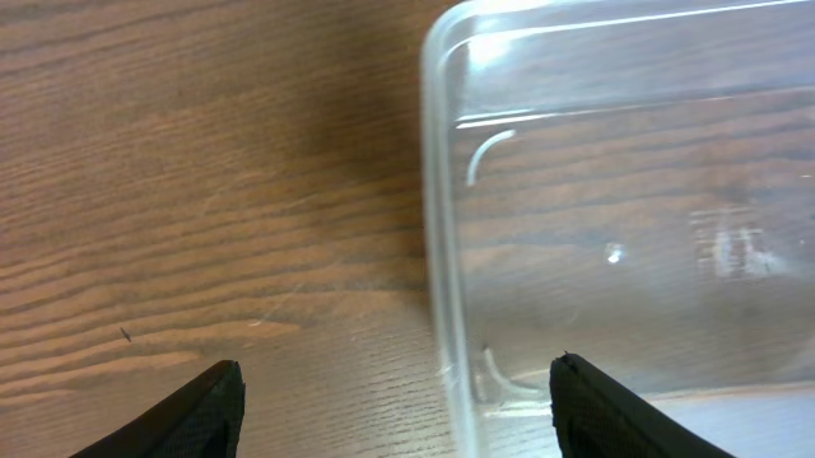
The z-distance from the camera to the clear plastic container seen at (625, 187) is 232 millimetres.
